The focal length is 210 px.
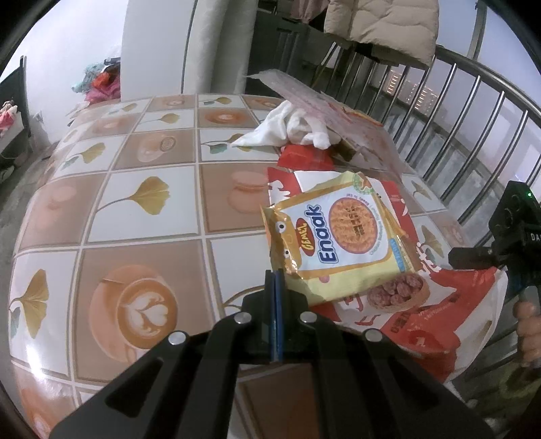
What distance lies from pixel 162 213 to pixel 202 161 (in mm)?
83

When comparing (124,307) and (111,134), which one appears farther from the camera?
(111,134)

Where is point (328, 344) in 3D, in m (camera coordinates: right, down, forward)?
(0.020, 0.040, 0.060)

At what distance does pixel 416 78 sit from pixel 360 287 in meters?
1.330

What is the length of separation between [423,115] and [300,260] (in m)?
1.224

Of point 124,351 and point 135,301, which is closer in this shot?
point 124,351

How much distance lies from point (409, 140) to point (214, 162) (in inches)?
48.09

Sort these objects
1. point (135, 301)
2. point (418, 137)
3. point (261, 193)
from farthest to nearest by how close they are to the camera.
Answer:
point (418, 137), point (261, 193), point (135, 301)

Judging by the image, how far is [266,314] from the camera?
0.265 ft

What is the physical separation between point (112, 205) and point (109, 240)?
3.9 centimetres

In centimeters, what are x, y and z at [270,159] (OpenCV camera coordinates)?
(0.0, -8.0, 23.8)

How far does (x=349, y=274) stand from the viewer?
0.124 metres

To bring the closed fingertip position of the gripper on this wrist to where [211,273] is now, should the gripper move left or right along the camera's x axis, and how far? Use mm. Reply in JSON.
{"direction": "left", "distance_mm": 38}

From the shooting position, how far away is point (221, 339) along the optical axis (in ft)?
0.208

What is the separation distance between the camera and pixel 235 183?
0.193 metres

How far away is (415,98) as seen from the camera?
77.5cm

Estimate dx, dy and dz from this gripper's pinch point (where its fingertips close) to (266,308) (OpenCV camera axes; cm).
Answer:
(-0.2, 0.1, -4.6)

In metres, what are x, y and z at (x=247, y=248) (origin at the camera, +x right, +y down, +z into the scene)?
(-0.017, 0.016, 0.147)

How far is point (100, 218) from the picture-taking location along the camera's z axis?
0.423 feet

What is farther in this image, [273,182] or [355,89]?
[355,89]

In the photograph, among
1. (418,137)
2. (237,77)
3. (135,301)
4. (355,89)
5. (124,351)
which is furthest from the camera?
(355,89)

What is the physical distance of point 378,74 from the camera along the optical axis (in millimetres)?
996

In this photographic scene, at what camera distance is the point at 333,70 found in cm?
128.5

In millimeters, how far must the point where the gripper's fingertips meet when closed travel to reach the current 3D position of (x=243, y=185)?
101

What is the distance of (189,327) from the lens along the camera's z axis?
101 millimetres

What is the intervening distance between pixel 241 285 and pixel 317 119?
0.548ft

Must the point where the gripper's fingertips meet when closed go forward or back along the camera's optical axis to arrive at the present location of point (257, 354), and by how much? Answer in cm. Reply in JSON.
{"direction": "back", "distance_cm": 6.7}
